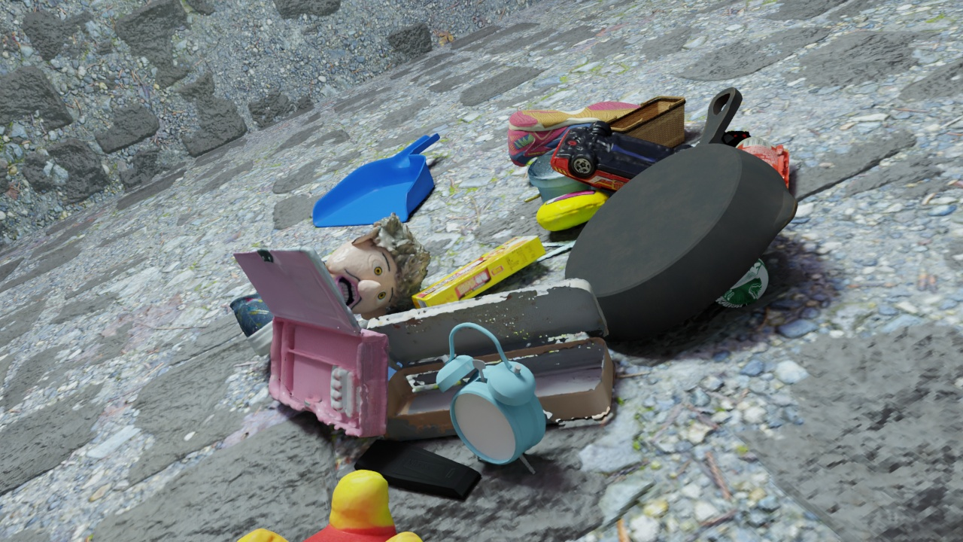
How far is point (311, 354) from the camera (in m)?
0.630
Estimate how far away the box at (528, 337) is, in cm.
60.3
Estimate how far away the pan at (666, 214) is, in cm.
68.2
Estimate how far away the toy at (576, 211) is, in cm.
84.8
